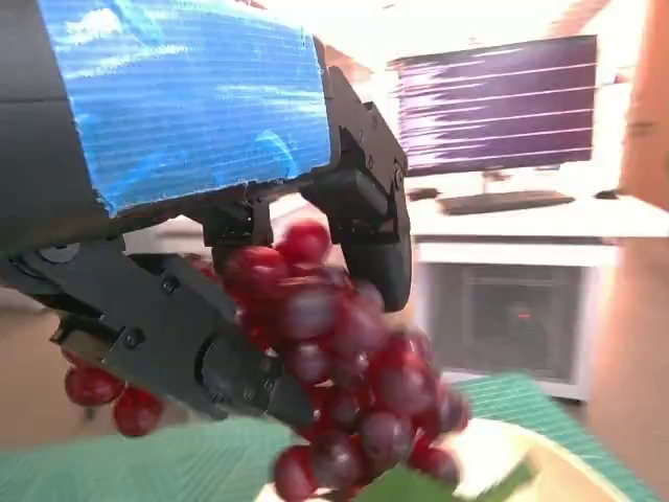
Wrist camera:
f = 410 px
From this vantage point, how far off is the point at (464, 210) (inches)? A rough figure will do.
Approx. 55 in

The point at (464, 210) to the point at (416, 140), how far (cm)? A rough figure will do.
Approx. 29 cm

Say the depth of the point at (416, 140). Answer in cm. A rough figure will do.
Approx. 137 cm

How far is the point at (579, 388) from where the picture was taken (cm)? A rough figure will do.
Approx. 156 cm

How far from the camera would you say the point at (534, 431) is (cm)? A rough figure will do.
Approx. 39 cm

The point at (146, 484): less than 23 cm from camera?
No

